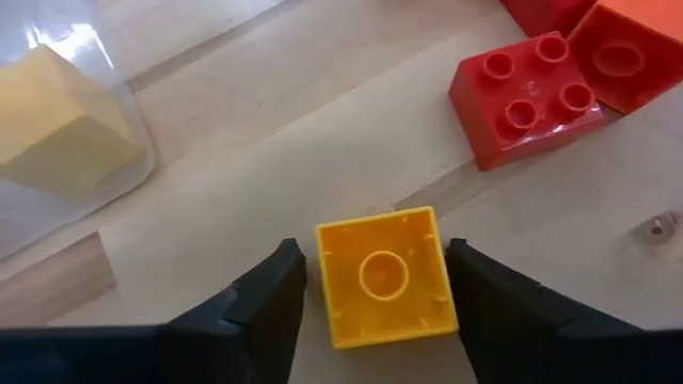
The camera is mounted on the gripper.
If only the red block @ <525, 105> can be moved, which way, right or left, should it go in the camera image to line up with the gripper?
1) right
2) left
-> 2
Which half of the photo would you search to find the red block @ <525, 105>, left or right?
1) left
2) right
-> 2
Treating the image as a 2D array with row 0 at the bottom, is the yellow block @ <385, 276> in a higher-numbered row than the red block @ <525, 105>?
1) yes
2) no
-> 2
